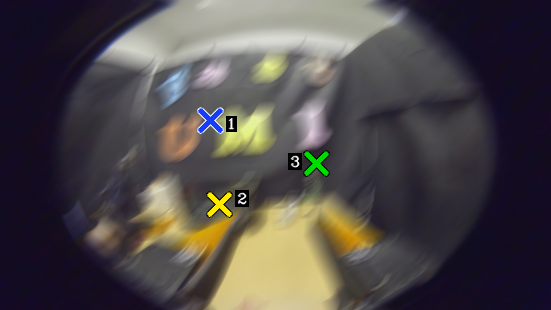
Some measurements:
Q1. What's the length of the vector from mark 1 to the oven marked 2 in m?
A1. 0.637

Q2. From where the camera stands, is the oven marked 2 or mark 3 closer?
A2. oven marked 2

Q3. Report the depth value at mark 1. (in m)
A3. 0.926

